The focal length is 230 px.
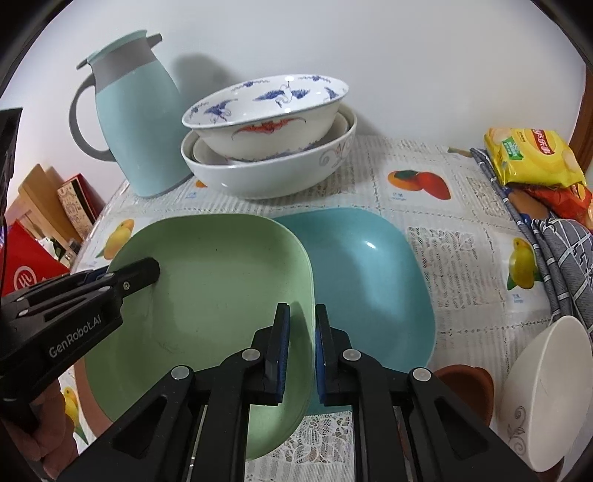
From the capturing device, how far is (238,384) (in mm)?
60

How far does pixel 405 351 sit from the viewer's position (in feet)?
0.42

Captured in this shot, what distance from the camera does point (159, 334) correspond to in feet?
0.42

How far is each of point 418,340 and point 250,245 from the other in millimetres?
126

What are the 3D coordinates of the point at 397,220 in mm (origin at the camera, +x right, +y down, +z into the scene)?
(93, -32, 206)

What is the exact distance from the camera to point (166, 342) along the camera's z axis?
126 millimetres

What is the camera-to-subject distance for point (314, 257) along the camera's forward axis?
7.23 inches

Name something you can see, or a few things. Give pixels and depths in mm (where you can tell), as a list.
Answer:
- checked grey cloth (567,256)
- crane-patterned bowl (267,111)
- yellow snack packet (530,156)
- wide white bowl (271,174): 176 mm
- pale blue jug (133,130): 193 mm
- tabletop (437,237): 192 mm

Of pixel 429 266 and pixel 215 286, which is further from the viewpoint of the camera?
pixel 429 266

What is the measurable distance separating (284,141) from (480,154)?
325 millimetres

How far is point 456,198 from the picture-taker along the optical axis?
0.22 meters

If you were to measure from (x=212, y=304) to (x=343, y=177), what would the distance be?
197 mm

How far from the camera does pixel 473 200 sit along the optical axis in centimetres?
22.3

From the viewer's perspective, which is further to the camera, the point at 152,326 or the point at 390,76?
the point at 390,76

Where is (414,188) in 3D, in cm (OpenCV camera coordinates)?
(13.2, -7.5, 23.6)

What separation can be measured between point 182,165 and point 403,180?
29.2 cm

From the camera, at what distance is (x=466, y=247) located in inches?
7.22

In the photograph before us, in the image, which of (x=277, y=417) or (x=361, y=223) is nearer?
(x=277, y=417)
